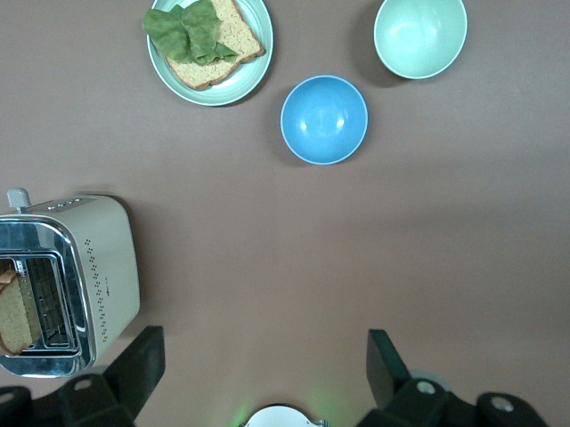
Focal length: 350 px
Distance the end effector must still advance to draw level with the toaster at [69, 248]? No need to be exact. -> ~0.30 m
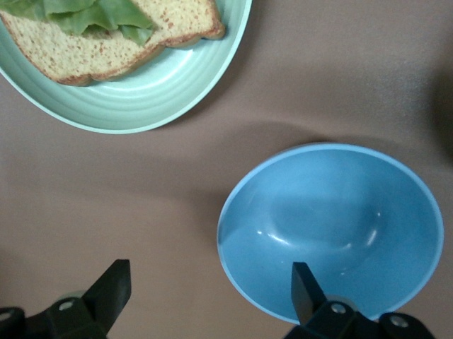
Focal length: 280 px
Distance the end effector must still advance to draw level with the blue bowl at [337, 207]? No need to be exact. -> ~0.05 m
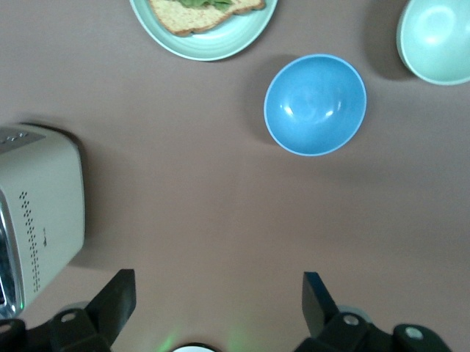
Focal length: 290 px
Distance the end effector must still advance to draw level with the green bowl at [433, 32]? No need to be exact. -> ~0.23 m
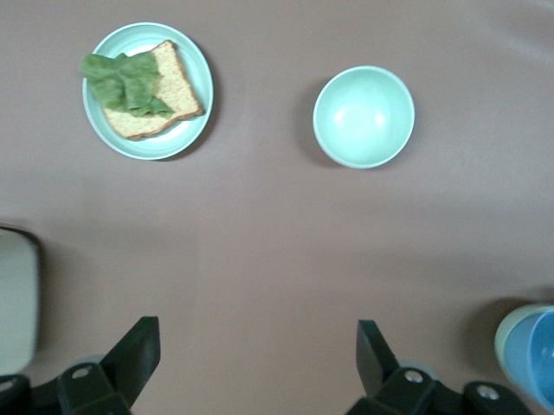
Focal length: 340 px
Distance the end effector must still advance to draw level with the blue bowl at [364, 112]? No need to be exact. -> ~0.35 m
